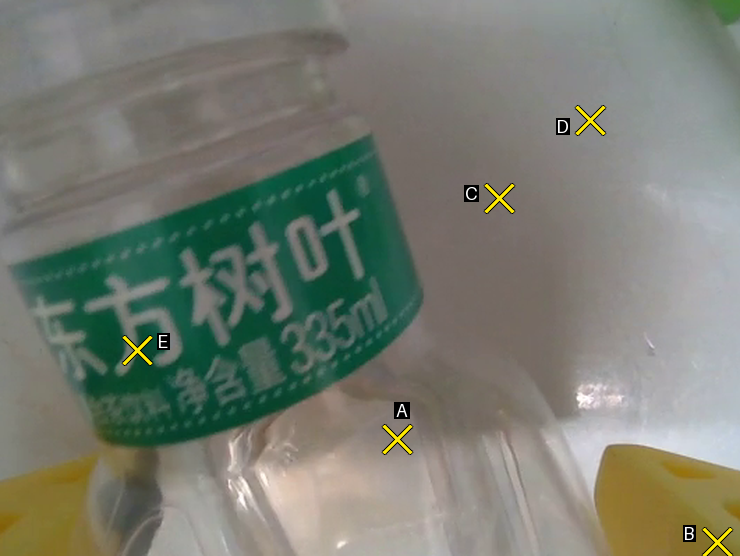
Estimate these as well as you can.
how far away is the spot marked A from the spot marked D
7 centimetres
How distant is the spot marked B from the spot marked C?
6 centimetres
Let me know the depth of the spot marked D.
9 centimetres
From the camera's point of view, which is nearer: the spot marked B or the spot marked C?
The spot marked B
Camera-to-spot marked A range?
11 centimetres
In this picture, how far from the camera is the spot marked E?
7 centimetres
